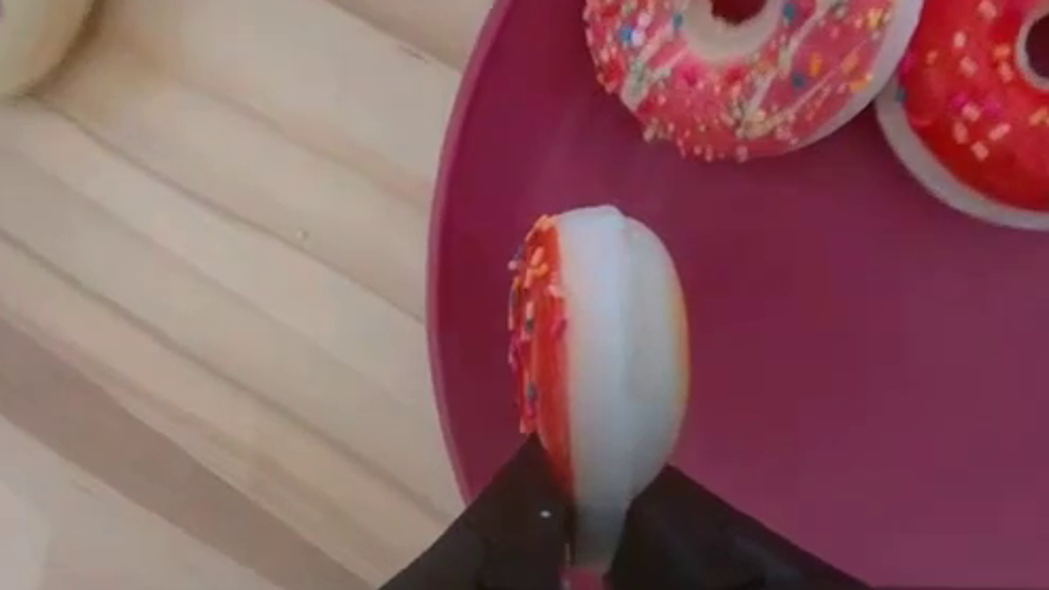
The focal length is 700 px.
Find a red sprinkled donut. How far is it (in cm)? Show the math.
Location: (742, 88)
Endpoints: (593, 58), (899, 58)
Size in pixels = 899 - 593 = 306 px
True size ≈ 4.6 cm
Distance = focal length × true size / size in pixels = 700 × 4.6 / 306 = 10.5 cm
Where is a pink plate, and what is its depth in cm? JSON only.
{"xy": [948, 363], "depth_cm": 11.6}
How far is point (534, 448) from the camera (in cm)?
9.7
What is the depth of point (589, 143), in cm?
12.6
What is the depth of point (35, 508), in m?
0.20
